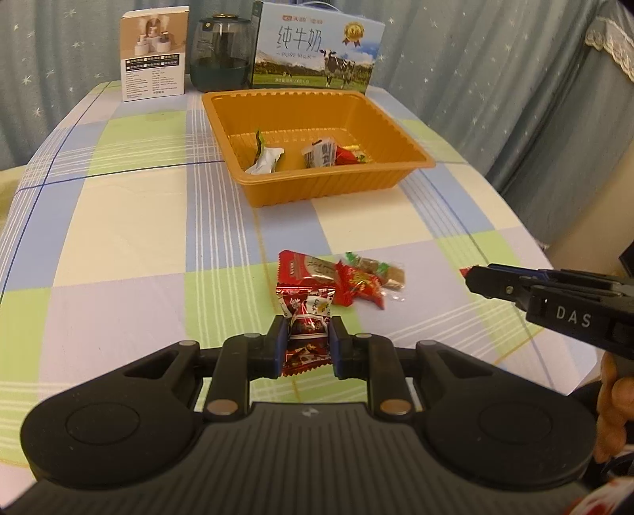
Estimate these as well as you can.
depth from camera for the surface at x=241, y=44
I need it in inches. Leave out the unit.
18.2

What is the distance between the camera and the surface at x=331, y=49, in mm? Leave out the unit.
518

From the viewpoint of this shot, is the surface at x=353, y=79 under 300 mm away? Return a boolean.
False

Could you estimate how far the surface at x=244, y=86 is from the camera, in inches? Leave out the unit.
21.6

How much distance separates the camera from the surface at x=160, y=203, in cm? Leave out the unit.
30.2

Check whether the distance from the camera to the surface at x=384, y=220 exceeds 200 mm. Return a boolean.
True

